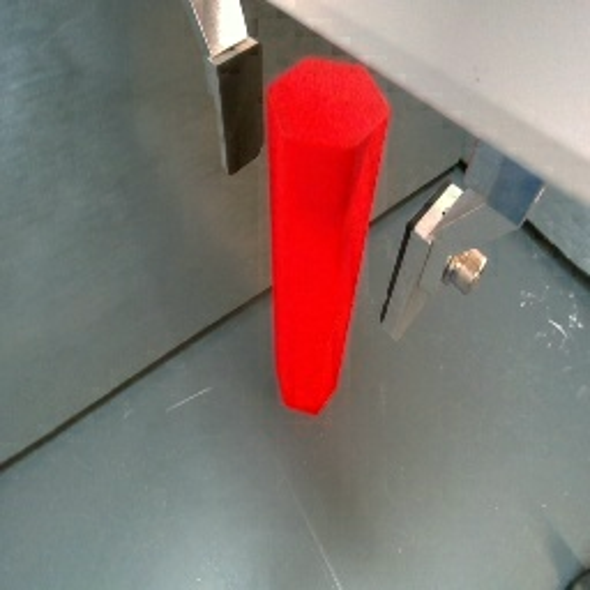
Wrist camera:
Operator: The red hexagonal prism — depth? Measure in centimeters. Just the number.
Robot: 11.1
